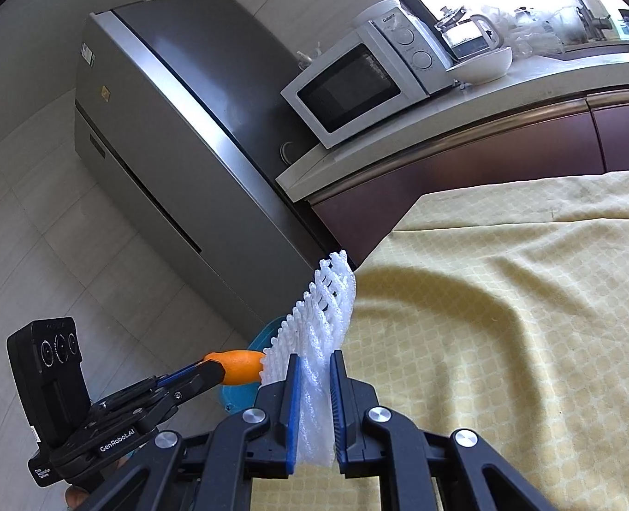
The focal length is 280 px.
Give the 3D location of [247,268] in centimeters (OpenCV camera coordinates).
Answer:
(-23.3, 4.2, 97.5)

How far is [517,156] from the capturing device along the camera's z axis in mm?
401

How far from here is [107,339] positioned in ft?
3.563

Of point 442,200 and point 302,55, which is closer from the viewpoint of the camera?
point 442,200

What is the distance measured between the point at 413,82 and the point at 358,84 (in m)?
0.154

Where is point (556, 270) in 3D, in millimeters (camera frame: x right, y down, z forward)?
(186, 4, 159)

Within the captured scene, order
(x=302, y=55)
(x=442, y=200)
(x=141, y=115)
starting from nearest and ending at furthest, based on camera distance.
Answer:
(x=442, y=200)
(x=141, y=115)
(x=302, y=55)

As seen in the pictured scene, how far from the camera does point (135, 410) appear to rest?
12.7cm

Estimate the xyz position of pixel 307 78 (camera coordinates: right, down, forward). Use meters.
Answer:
(-0.018, -0.516, 0.705)

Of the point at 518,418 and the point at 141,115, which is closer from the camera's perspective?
the point at 518,418

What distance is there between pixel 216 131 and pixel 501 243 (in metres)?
0.706

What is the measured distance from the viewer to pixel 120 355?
3.644ft

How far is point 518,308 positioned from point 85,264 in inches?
62.95

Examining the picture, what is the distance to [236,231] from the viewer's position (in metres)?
0.855

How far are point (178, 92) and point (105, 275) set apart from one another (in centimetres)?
102.5

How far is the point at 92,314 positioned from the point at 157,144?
0.931 metres

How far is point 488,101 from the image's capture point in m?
0.370

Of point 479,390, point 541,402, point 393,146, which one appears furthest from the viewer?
point 393,146

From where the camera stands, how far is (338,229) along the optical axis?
0.779 metres

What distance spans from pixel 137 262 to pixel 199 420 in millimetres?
927

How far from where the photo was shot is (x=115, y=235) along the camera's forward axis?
1226 mm

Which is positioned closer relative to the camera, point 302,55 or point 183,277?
point 302,55

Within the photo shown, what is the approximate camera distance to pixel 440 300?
221 mm
